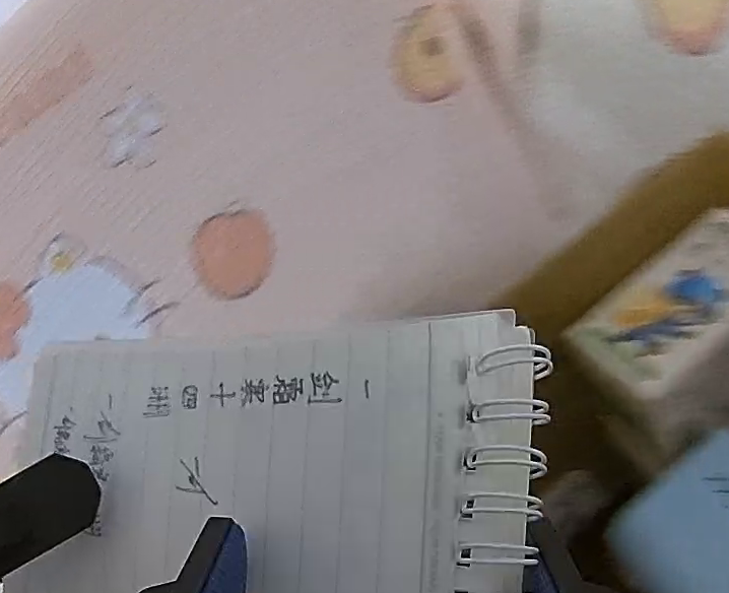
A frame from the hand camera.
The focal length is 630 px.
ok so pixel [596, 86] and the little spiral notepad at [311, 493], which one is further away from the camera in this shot pixel [596, 86]
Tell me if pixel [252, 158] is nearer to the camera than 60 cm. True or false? true
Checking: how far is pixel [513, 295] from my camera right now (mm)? 219 mm
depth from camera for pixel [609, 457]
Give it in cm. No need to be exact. 25 cm
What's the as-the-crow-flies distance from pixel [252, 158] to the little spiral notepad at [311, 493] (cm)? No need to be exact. 38 cm
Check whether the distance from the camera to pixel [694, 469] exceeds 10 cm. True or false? true
